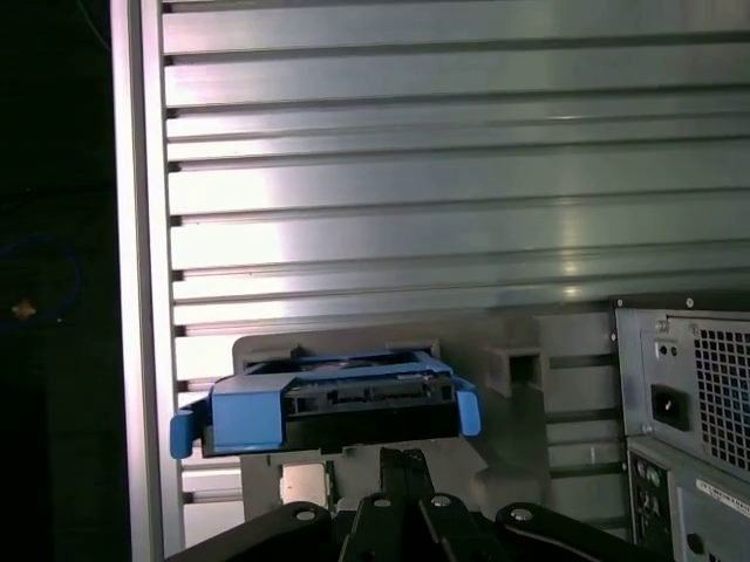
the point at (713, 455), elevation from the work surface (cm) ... 7.6
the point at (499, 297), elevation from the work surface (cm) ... 0.0
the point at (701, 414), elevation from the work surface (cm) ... 6.8
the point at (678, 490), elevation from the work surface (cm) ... 6.4
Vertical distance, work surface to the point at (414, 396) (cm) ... 15.3
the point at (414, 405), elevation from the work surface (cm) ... 15.5
